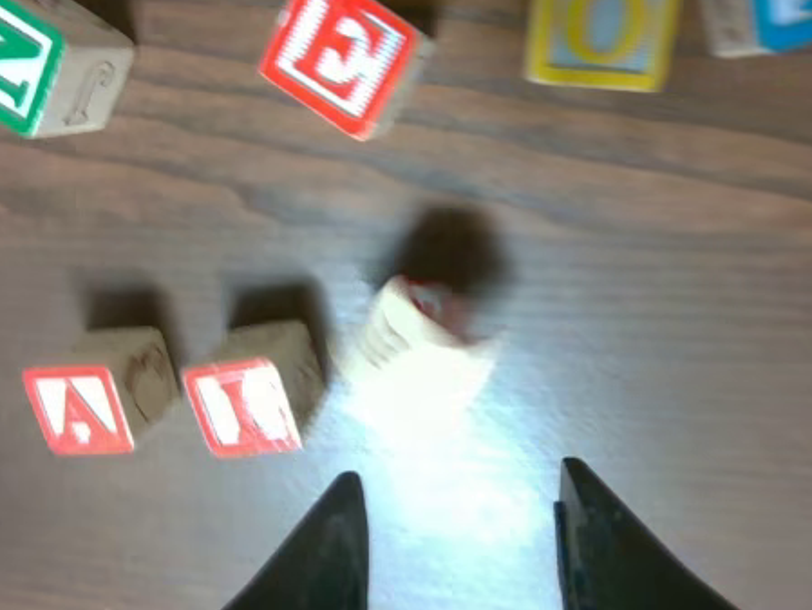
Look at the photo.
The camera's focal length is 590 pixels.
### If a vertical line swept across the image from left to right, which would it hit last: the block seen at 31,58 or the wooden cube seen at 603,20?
the wooden cube

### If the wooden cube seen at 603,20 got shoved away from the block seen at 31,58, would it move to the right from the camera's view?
yes

